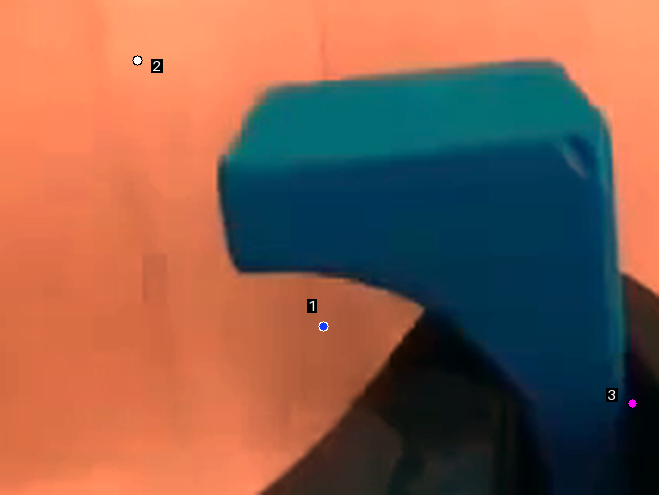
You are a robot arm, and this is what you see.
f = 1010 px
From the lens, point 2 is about 130 millimetres away.
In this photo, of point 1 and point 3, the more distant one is point 1.
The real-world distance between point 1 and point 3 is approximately 58 millimetres.
